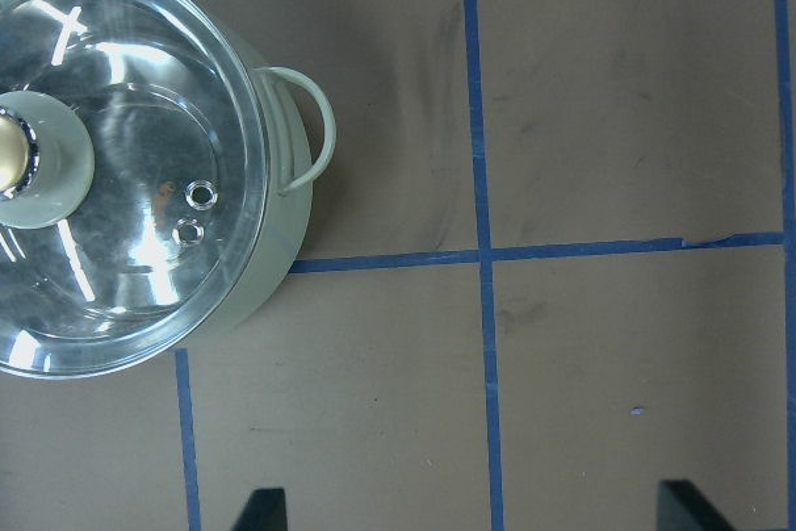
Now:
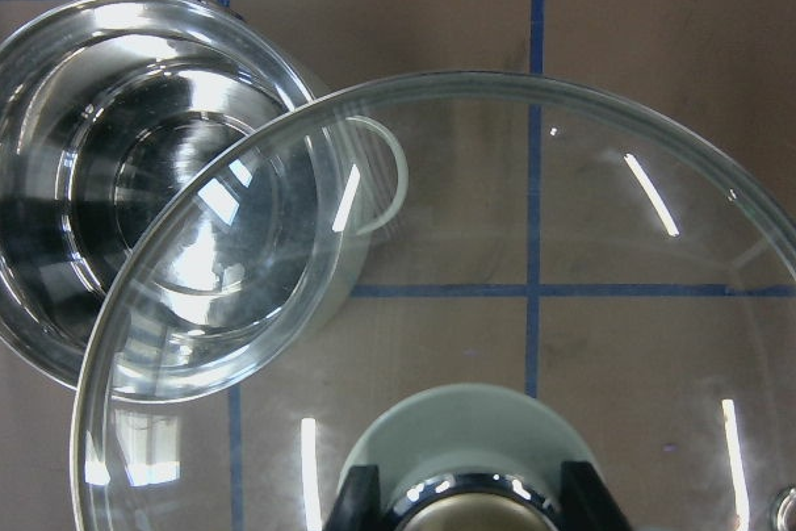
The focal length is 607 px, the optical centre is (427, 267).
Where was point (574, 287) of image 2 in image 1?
[524, 248]
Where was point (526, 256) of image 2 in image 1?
[473, 219]
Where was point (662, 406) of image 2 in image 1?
[622, 366]
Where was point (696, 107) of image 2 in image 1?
[635, 59]
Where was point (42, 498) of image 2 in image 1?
out of view
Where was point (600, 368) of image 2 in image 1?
[556, 330]
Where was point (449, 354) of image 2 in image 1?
[401, 324]
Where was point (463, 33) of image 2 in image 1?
out of view
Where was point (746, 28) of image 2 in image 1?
out of view
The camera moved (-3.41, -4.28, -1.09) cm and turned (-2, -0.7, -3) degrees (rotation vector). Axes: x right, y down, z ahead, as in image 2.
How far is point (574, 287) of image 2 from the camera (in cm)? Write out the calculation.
In image 1: (524, 248)
Lens distortion: small
Corrected for the turn = (524, 248) rotated by (2, 0.7, 3) degrees = (533, 232)
Disparity in y = 232 - 287 = -55 px
Pixels from centre = 232 - 267 = -35 px
Depth = (focal length · move down - pixels from centre · move ahead) / disparity = (607 · (-4.28) - (-35) · (-1.09)) / (-55) = (-2597.96 - 38.15) / (-55) = -2636.11 / (-55) = 47.9 cm
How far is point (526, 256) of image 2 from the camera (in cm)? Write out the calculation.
In image 1: (473, 219)
Lens distortion: small
Corrected for the turn = (473, 219) rotated by (2, 0.7, 3) degrees = (484, 200)
Disparity in y = 200 - 256 = -56 px
Pixels from centre = 200 - 267 = -67 px
Depth = (focal length · move down - pixels from centre · move ahead) / disparity = (607 · (-4.28) - (-67) · (-1.09)) / (-56) = (-2597.96 - 73.03) / (-56) = -2670.99 / (-56) = 47.7 cm
